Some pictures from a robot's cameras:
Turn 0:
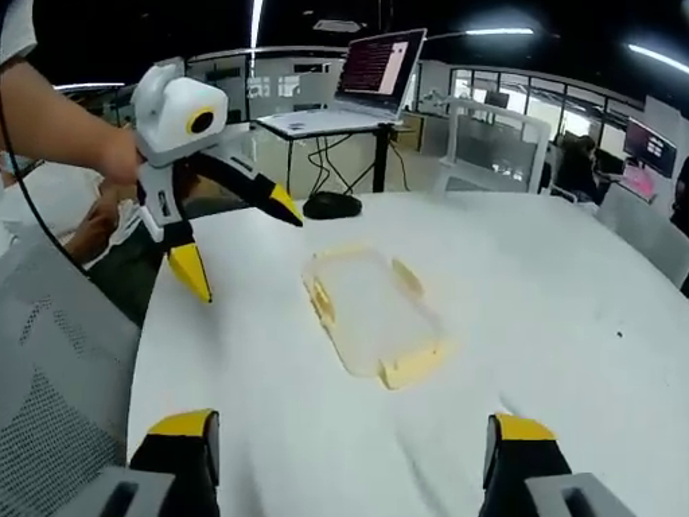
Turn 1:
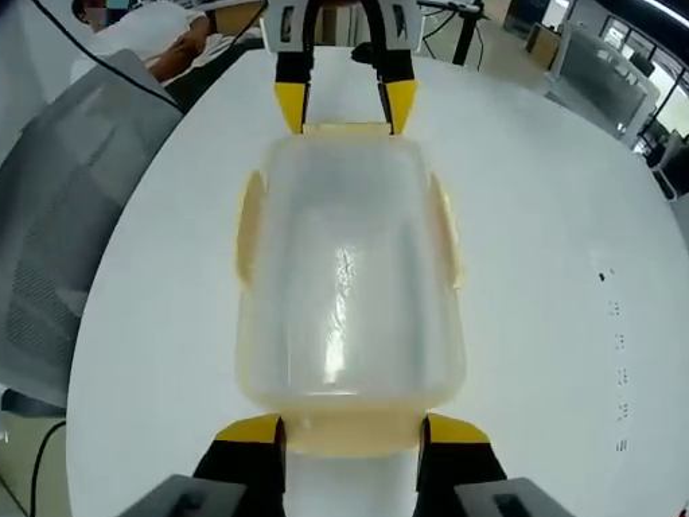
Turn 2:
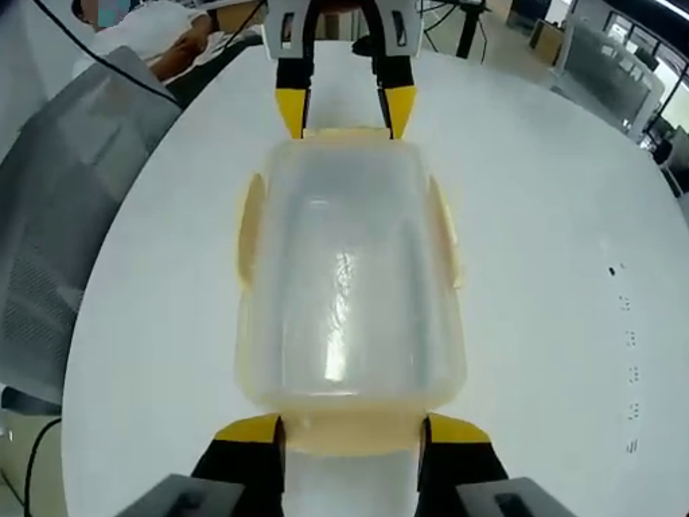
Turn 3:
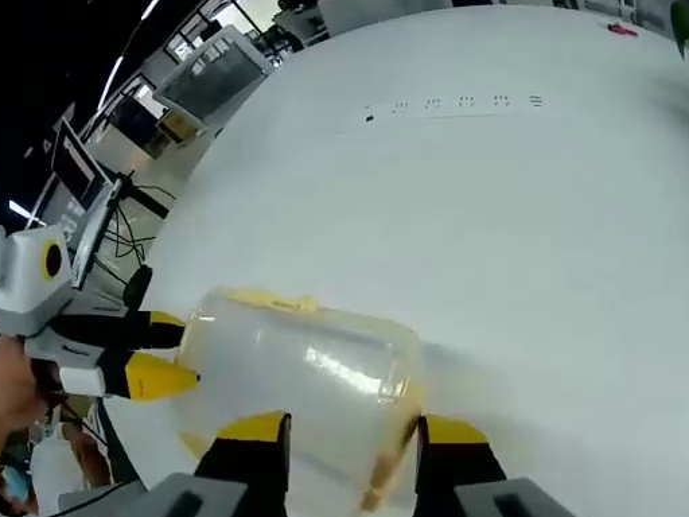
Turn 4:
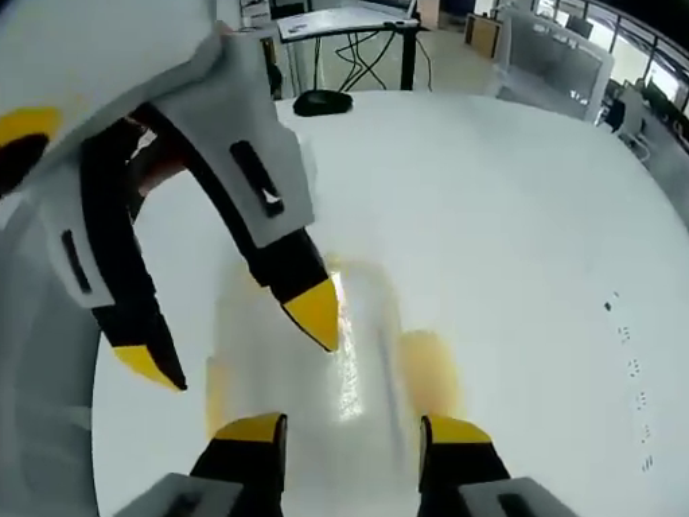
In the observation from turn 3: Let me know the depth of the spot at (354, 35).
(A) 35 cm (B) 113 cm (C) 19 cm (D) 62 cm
(D)
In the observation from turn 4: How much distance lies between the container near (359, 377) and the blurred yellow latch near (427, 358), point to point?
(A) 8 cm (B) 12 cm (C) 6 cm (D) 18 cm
(C)
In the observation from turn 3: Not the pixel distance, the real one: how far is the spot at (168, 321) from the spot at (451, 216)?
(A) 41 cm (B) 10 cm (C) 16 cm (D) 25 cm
(D)
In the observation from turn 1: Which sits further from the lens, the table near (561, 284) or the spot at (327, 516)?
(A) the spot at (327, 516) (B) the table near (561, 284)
(B)
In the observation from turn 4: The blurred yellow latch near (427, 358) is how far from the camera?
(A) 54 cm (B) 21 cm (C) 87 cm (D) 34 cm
(B)
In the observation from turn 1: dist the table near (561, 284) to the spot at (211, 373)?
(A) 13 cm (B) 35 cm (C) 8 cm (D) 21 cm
(B)
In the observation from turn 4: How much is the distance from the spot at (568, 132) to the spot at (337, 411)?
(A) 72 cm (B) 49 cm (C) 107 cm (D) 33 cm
(A)
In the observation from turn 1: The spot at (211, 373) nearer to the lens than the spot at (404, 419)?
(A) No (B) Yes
(A)
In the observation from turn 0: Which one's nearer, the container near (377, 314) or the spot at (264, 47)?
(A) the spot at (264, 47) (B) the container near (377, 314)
(B)
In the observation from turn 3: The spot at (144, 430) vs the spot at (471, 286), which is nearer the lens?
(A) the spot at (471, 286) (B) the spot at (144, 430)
(A)
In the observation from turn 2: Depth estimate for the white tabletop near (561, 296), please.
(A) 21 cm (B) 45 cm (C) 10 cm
(A)
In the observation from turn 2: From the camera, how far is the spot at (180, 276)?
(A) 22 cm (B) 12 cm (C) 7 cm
(A)
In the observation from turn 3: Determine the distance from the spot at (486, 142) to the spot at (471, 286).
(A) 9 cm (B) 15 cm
(B)
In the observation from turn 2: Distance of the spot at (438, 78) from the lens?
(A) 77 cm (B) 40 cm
(B)
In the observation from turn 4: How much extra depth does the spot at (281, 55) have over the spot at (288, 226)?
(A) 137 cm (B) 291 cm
(A)
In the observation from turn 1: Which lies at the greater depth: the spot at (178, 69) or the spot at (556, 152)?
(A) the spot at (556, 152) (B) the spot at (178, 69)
(B)
